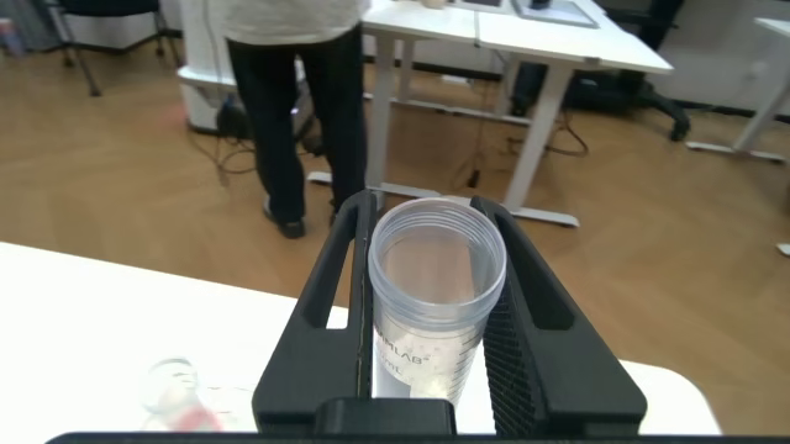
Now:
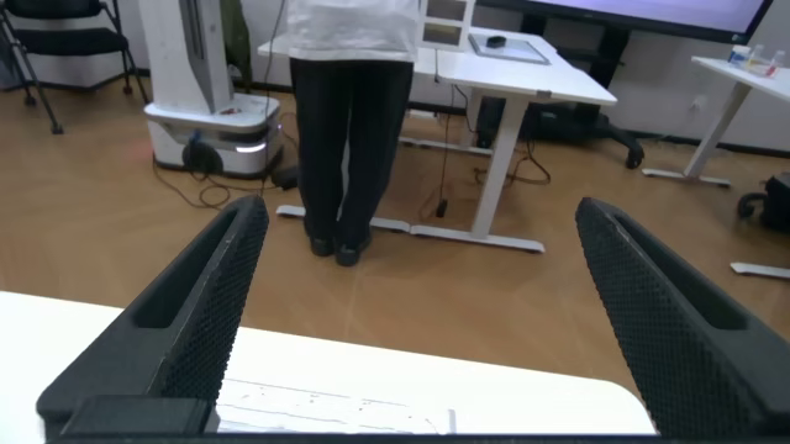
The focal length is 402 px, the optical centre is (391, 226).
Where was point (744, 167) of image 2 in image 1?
out of view
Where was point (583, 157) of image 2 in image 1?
[623, 128]
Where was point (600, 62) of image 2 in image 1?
[650, 24]
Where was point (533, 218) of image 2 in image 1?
[568, 191]
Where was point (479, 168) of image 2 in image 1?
[513, 137]
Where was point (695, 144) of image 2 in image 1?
[747, 116]
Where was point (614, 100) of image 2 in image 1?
[669, 68]
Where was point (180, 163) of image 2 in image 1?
[213, 127]
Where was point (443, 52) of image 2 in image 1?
[484, 14]
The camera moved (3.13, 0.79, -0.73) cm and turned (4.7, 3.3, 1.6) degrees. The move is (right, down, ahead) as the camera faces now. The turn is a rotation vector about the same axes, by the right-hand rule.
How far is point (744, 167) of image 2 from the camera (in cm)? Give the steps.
Same point in image 1: out of view, so can't triangulate
Depth ≈ 281.9 cm
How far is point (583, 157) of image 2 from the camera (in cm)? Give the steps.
Same point in image 1: (623, 128)
Lens distortion: small
Corrected for the turn = (623, 128) rotated by (-4.7, -3.3, -1.6) degrees = (587, 159)
Disparity in x = 587 − 583 = 4 px, too small to triangulate
Depth ≈ 268.7 cm
